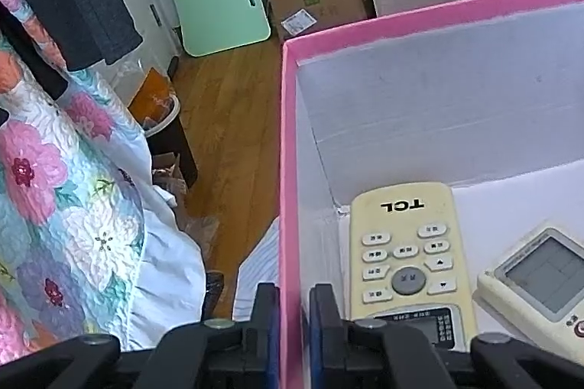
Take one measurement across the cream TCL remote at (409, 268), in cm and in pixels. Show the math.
Physical size ≈ 5.4 cm
Opposite edges: (350, 273), (465, 264)
Size in pixels = √((465 − 350)² + (273 − 264)²) = 115 px
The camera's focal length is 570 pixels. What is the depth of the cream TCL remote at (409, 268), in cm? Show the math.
Distance = focal length × physical size / size in pixels = 570 × 5.4 / 115 = 26.8 cm
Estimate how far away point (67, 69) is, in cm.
92.8
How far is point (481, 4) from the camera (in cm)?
24.7
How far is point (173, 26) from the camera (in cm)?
241.3
